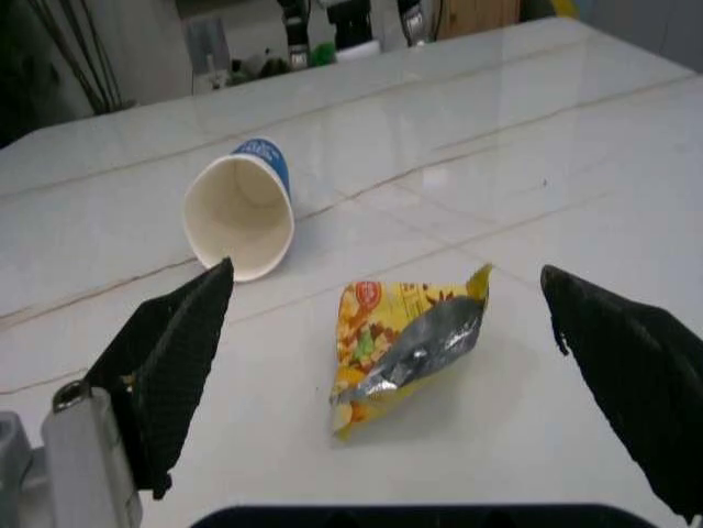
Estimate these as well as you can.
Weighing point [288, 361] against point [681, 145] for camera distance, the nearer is point [288, 361].
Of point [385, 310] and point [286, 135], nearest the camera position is point [385, 310].
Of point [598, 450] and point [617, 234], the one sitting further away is point [617, 234].
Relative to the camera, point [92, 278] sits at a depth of 0.374 m.
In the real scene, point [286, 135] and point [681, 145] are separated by 0.480 m, point to point.
